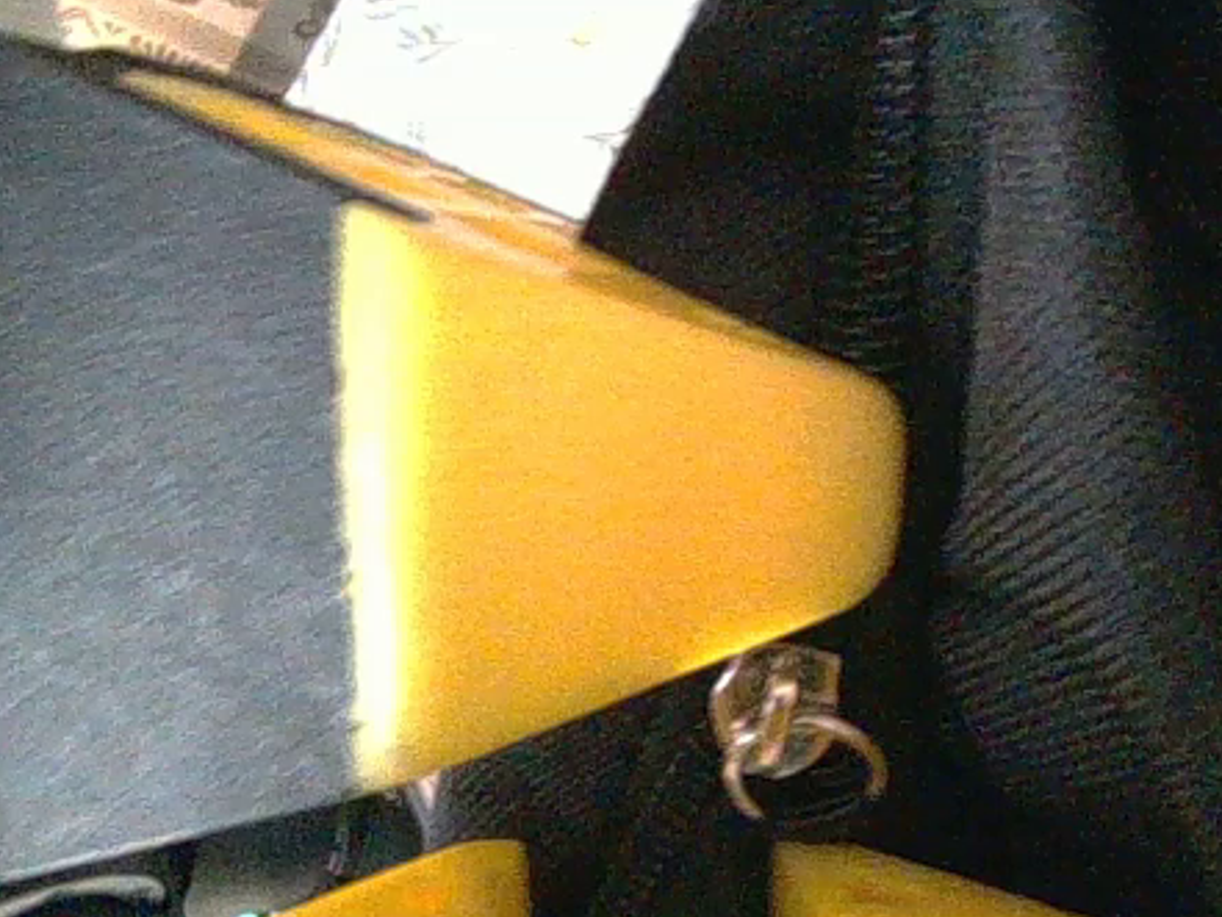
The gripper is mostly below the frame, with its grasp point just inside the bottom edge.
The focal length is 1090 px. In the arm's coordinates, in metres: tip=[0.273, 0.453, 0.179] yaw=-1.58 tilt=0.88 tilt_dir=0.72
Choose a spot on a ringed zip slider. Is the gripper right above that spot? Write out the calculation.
Ringed zip slider: pixel (774, 699)
Going straight down, the gripper lands at: (650, 887)
Offset right in the picture ≈ 0.018 m
Offset up in the picture ≈ 0.016 m
Picture right, in the arm's axes = (cos(yaw), sin(yaw)) = (cos(-1.58), sin(-1.58)) = (-0.009, -1.000)
Picture up, in the arm's axes = (-sin(yaw), cos(yaw)) = (1.000, -0.009)
Move = offset right · picture right + offset up · picture up = 0.018 · (-0.009, -1.000) + 0.016 · (1.000, -0.009) = (0.016, -0.018) m
New position = tip + move = (0.273, 0.453) + (0.016, -0.018) = (0.289, 0.435) m
Distance to move = √(0.016² + (-0.018)²) = 0.024 m
Lined up (within 0.02 m)? 0.024 ≥ 0.02, so no
